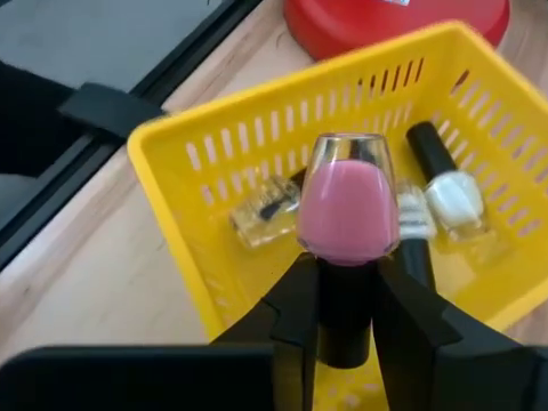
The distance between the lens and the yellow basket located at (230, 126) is 14 cm.
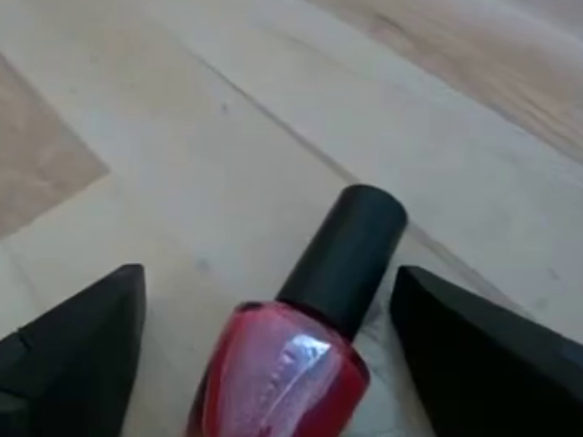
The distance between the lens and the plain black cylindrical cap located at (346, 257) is 10 cm.
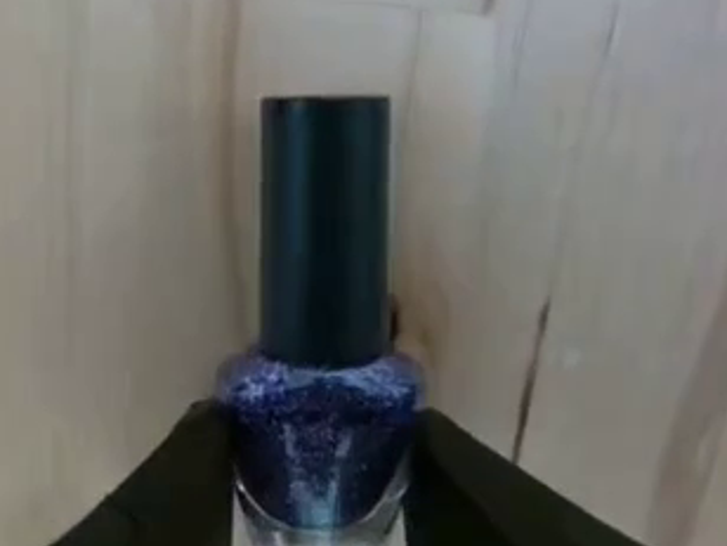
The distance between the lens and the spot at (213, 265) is 11 cm.
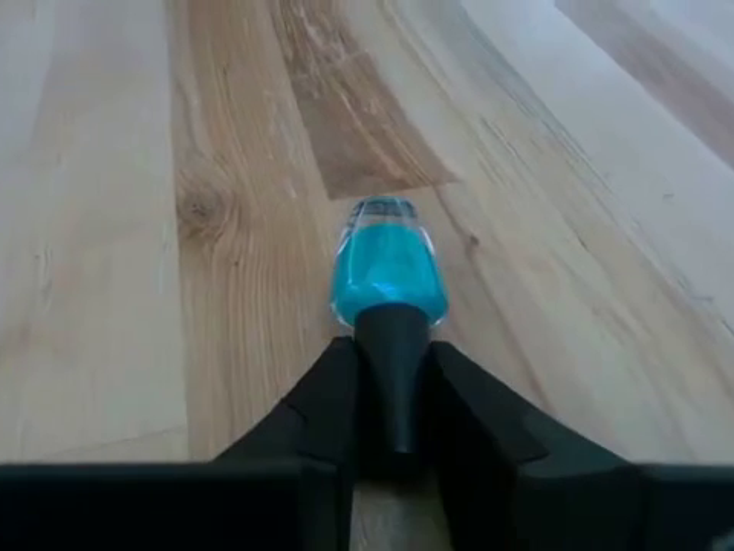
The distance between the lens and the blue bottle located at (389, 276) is 10 cm.
